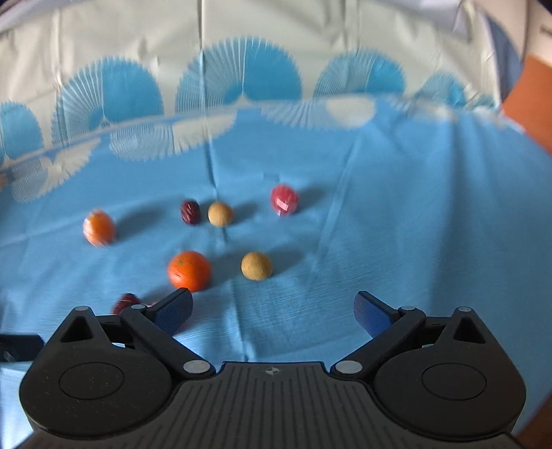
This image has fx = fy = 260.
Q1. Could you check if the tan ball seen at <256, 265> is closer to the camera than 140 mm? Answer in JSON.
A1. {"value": false}

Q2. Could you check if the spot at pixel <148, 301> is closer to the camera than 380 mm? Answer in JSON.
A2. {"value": true}

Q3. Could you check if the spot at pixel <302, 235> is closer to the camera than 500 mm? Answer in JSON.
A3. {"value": true}

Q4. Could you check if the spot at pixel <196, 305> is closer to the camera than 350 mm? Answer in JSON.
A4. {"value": true}

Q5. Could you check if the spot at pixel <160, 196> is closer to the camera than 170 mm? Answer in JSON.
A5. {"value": false}

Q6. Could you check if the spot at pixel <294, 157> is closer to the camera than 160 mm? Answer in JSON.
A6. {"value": false}

